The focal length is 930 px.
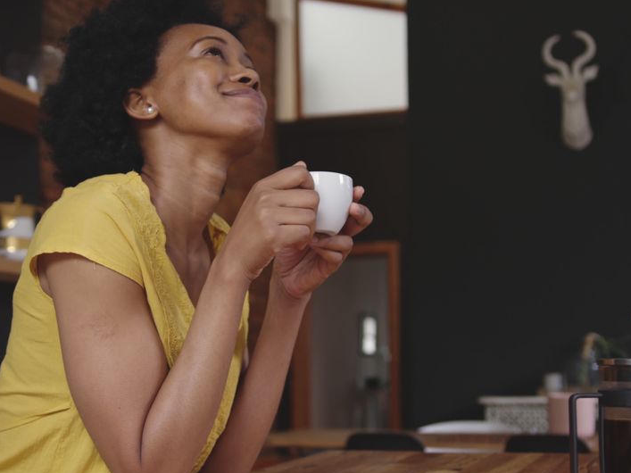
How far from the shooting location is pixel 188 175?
124cm

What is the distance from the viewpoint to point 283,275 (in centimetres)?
119

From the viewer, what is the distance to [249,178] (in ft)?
25.8

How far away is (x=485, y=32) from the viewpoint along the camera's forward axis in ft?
17.5

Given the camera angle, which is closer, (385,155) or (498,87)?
(498,87)

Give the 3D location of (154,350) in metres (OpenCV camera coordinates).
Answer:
(-0.17, 0.12, 0.99)

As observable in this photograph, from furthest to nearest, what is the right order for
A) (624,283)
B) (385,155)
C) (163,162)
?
(385,155), (624,283), (163,162)

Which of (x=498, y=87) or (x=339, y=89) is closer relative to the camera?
(x=498, y=87)

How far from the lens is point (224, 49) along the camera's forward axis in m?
1.27

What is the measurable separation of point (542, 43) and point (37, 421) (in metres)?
4.60

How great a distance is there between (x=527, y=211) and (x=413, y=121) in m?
0.85

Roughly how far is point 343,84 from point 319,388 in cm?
308

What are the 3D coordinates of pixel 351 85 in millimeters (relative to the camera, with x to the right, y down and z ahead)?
(331, -1406, 8615)

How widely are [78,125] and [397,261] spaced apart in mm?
6989

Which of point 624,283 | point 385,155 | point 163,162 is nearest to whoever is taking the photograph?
point 163,162

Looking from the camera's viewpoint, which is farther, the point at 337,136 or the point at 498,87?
the point at 337,136

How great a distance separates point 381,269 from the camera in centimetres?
1021

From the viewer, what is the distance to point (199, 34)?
4.29ft

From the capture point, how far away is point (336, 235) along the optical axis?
3.62 ft

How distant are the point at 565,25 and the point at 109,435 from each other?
4.72m

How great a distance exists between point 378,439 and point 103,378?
2582 mm

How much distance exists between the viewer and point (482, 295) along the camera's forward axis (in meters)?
5.18

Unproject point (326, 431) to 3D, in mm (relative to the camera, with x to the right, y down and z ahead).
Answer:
(56, 1032, 4894)
